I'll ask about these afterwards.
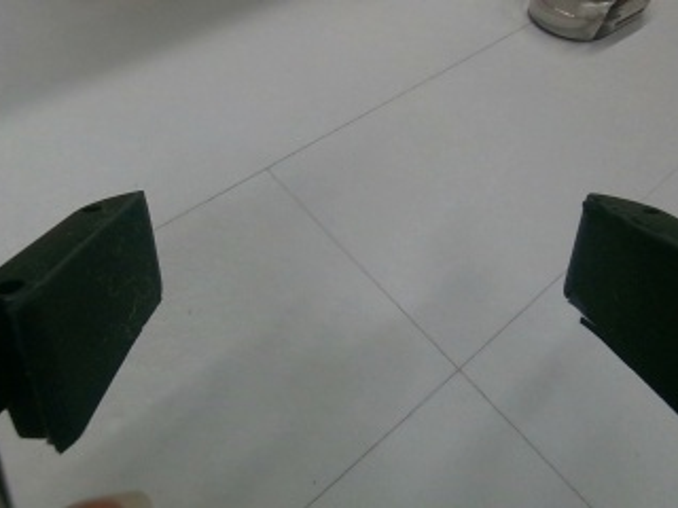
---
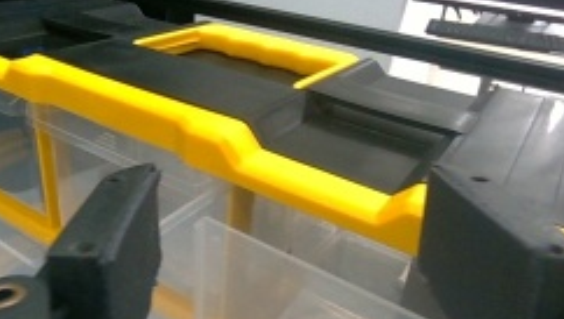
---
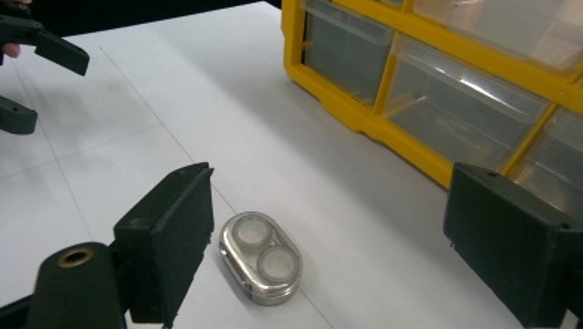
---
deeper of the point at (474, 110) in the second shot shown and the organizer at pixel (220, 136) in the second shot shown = point at (474, 110) in the second shot shown
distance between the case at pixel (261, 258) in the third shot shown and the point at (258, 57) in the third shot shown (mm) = 307
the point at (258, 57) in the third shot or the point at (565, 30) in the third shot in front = point at (565, 30) in the third shot
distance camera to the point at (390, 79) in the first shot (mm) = 195
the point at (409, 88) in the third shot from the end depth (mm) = 193
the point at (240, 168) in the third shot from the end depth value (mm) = 164
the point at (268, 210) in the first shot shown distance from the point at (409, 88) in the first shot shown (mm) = 86
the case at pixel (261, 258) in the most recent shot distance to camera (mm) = 204
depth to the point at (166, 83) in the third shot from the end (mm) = 185
